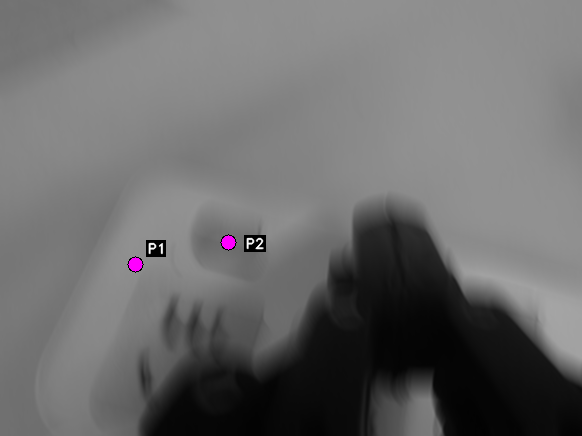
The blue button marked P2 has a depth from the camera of 4 inches.
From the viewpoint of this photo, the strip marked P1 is 4 inches away.
